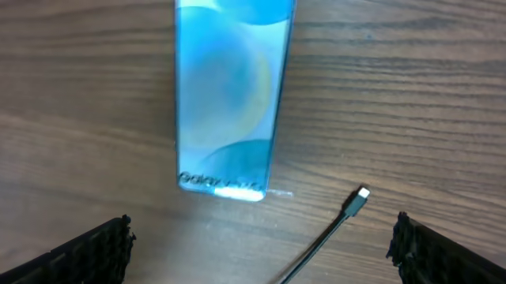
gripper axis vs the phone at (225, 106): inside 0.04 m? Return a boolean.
True
